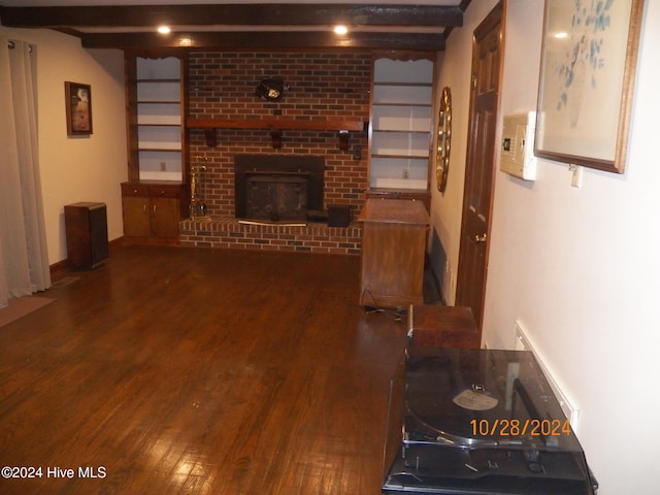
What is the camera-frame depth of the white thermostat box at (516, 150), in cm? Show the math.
Edge pixels: (524, 112), (524, 180)
Actual span parallel to the image plane ~ 26.4 cm
Span in the image = 180 - 112 = 68 px
Focal length ~ 530 px
Distance from the camera = focal length * actual span / span in the image = 530 * 26.4 / 68 = 205.8 cm
